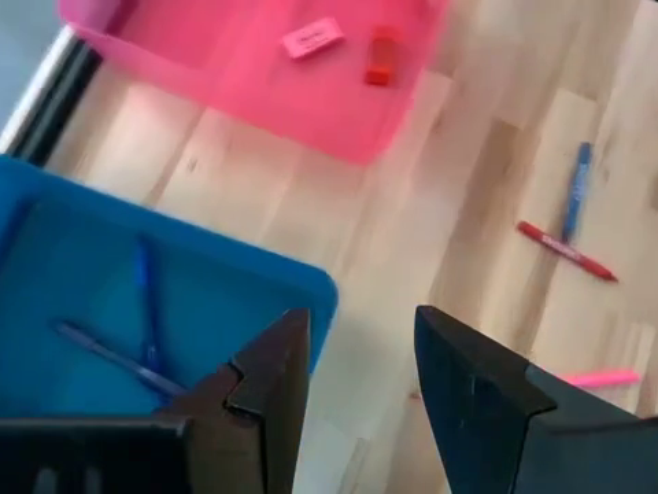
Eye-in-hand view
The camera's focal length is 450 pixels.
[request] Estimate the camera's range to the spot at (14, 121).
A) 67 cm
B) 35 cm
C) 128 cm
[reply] B
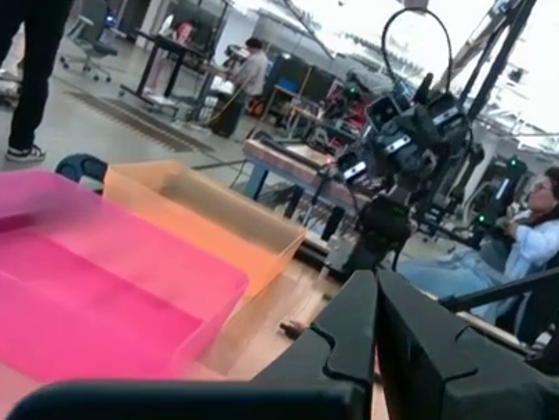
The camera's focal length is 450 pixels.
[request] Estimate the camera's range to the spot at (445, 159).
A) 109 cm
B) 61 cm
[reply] B
